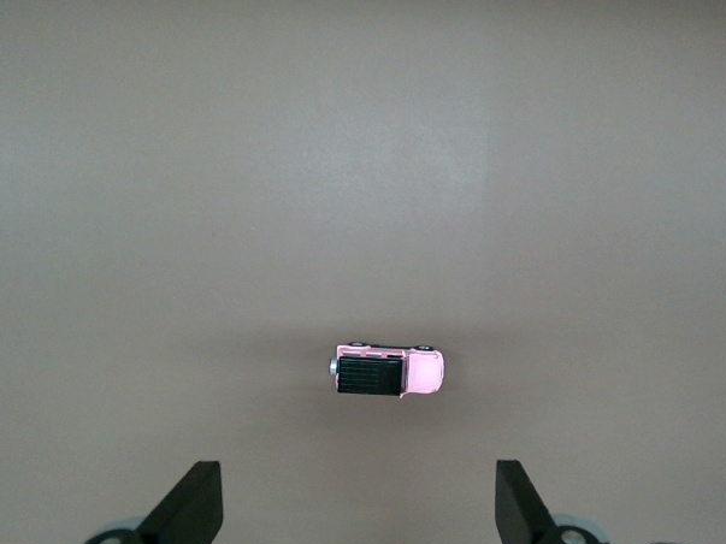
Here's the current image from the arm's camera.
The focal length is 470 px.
How far is the pink jeep toy in front of your fingers, counting only the direction they point (mm)? 349 millimetres from the fingertips.
